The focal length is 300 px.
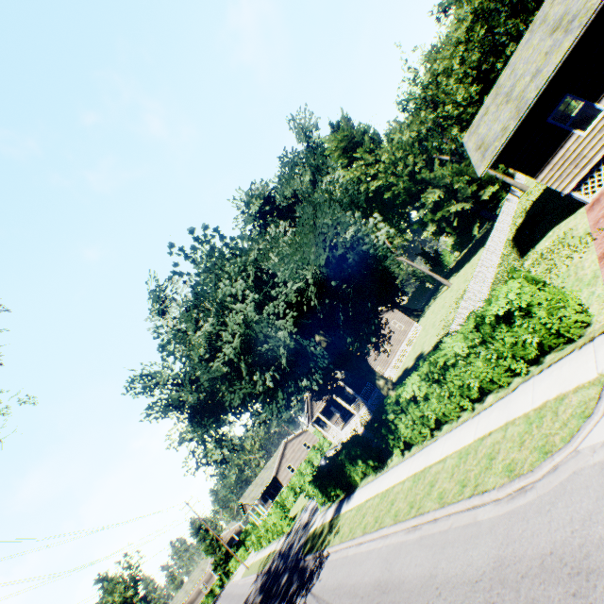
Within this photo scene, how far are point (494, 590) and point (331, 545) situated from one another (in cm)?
1164

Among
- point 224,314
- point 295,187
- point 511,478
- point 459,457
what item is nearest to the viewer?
point 511,478

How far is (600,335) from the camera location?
684cm

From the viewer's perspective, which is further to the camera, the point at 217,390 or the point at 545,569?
the point at 217,390

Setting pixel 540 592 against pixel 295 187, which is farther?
pixel 295 187

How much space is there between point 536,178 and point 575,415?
12.5m

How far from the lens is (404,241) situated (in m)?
41.9

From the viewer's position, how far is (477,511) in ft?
22.8

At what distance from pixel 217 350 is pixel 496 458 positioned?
8.95m

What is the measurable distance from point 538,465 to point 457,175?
3713cm

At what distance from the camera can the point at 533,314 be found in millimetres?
7781

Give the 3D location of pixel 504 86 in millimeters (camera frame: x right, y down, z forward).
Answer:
(10337, -11012, 15422)

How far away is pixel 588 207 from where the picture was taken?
1306 cm

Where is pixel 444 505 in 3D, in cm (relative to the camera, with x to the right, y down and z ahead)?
(381, 542, 805)

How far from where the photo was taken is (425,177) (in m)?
37.2

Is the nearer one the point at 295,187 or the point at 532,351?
the point at 532,351

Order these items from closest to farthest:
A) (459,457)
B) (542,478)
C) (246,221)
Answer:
1. (542,478)
2. (459,457)
3. (246,221)

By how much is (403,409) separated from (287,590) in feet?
44.0

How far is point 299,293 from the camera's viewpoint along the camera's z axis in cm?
1325

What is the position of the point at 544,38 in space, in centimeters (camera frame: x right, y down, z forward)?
(1043, -1137, 1302)

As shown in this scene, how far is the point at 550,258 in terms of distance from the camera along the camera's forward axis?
12.8 metres

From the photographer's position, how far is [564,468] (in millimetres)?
5504

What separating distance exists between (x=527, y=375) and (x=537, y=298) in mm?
2453
